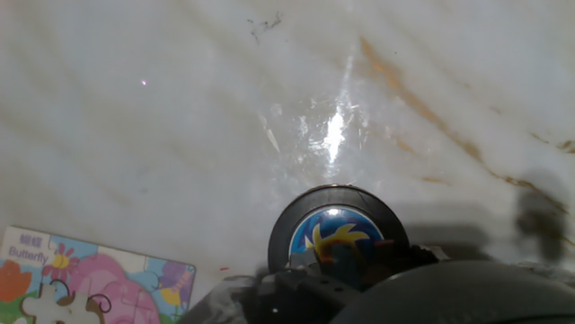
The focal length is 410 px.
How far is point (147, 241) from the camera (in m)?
0.245
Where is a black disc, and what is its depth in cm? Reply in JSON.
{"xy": [336, 212], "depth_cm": 20.7}
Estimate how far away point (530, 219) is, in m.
0.227
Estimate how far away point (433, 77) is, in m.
0.234
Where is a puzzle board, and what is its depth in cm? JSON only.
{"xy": [137, 283], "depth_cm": 24.2}
